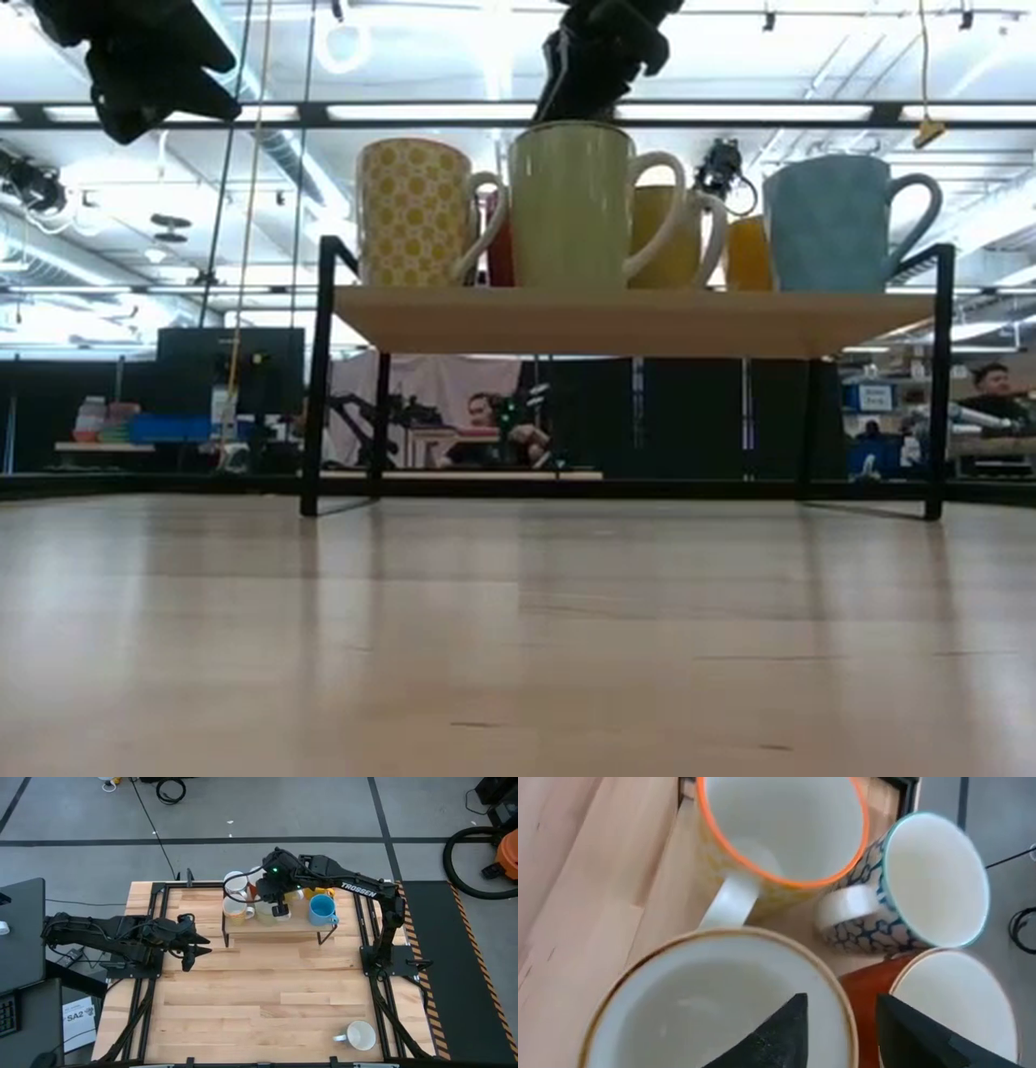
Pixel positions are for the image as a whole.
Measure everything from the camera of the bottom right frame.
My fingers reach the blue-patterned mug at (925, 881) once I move 5 cm right, 3 cm up and 9 cm forward.
